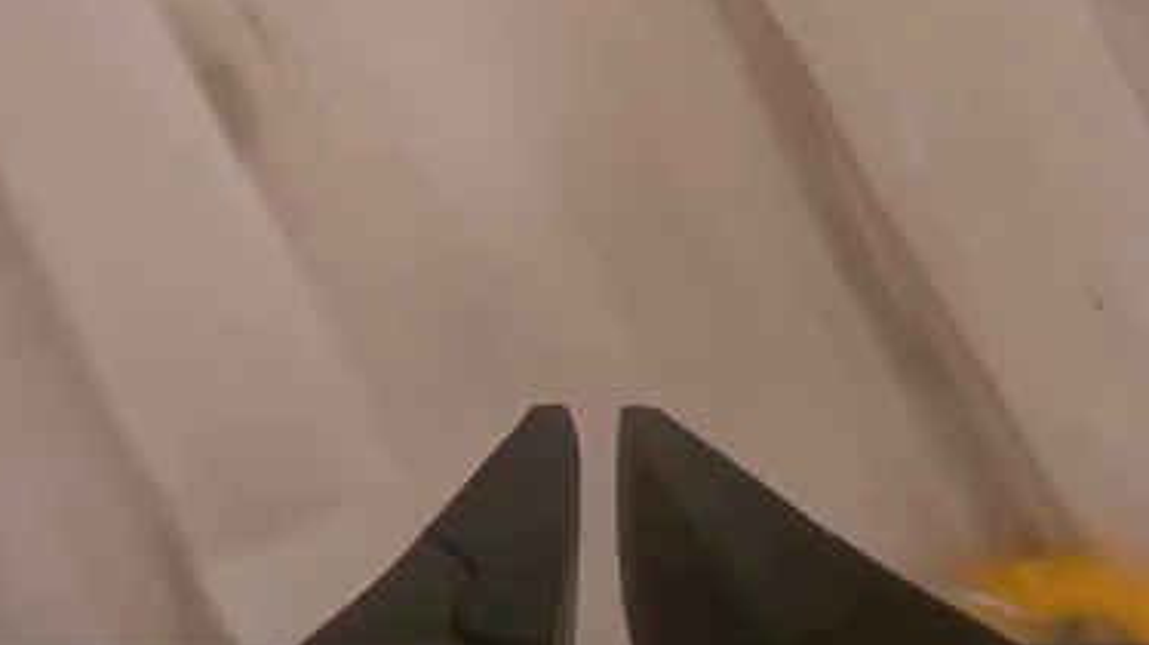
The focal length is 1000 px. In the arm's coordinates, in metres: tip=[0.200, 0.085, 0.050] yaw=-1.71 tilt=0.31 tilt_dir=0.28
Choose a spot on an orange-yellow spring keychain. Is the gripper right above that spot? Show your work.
Orange-yellow spring keychain: at (1067, 597)
Going straight down, the gripper lands at: (613, 359)
Offset right in the picture ≈ 0.076 m
Offset up in the picture ≈ -0.040 m
Picture right, in the arm's axes = (cos(yaw), sin(yaw)) = (cos(-1.71), sin(-1.71)) = (-0.139, -0.990)
Picture up, in the arm's axes = (-sin(yaw), cos(yaw)) = (0.990, -0.139)
Move = offset right × picture right + offset up × picture up = 0.076 × (-0.139, -0.990) + (-0.040) × (0.990, -0.139) = (-0.050, -0.070) m
Target = tip + move = (0.200, 0.085) + (-0.050, -0.070) = (0.150, 0.015) m
Length of the move = √((-0.050)² + (-0.070)²) = 0.086 m
Lined up (within 0.02 m)? 0.086 ≥ 0.02, so no
